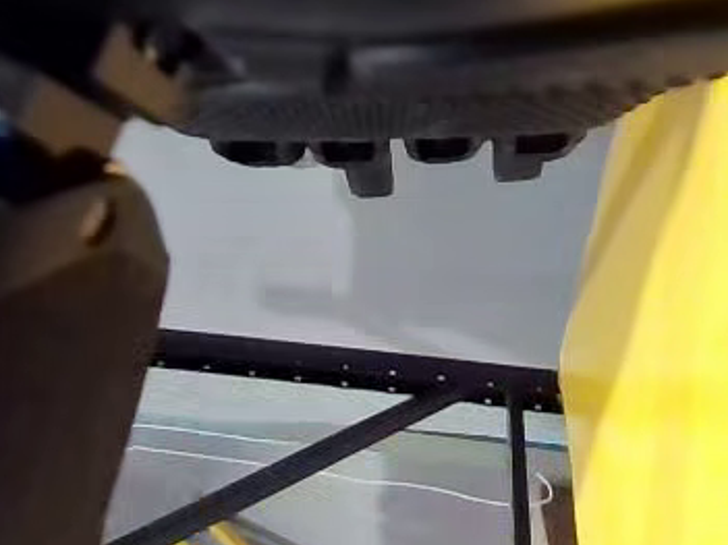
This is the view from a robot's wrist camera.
Question: Which one's nearer, the point at (137, 13) or the point at (200, 129)?
Answer: The point at (137, 13).

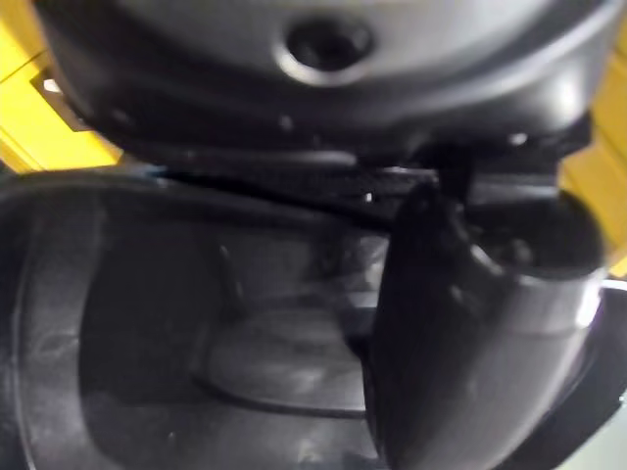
Question: Which one's nearer, the point at (443, 416) or the point at (108, 308)?
Answer: The point at (443, 416).

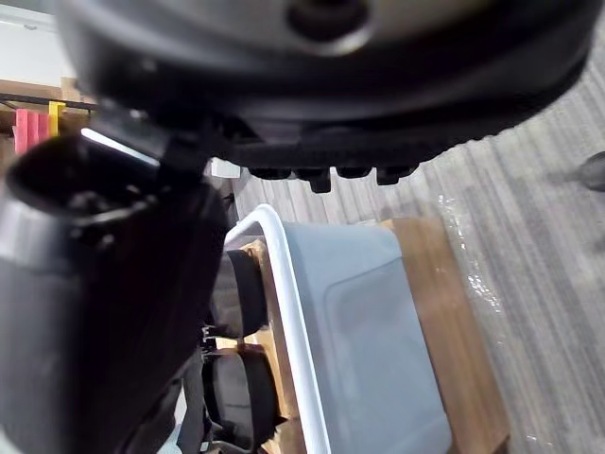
Question: Which one's nearer, the point at (257, 340) or the point at (100, 195)?
Answer: The point at (100, 195).

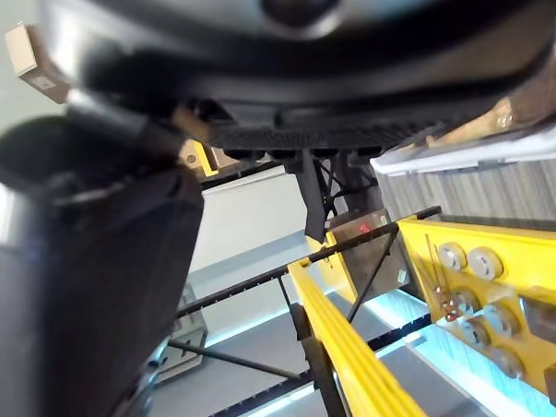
Question: Which one's nearer, the point at (499, 335) or the point at (411, 132)?
Answer: The point at (411, 132).

